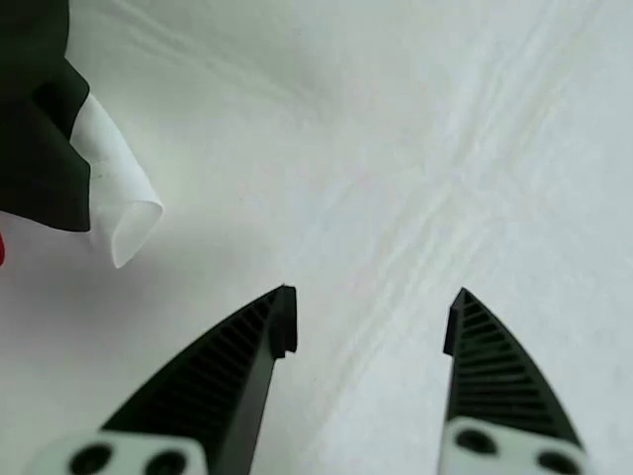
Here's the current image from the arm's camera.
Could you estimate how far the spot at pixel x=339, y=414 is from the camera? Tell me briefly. The spot at pixel x=339, y=414 appears at a camera distance of 21.8 centimetres.
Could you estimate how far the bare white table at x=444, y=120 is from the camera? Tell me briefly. The bare white table at x=444, y=120 appears at a camera distance of 17.9 centimetres.
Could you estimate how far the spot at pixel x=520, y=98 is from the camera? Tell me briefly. The spot at pixel x=520, y=98 appears at a camera distance of 17.6 centimetres.
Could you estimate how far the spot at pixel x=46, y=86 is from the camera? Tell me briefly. The spot at pixel x=46, y=86 appears at a camera distance of 15.2 centimetres.
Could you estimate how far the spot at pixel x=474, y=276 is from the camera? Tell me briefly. The spot at pixel x=474, y=276 appears at a camera distance of 19.7 centimetres.
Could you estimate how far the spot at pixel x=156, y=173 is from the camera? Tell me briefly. The spot at pixel x=156, y=173 appears at a camera distance of 18.7 centimetres.
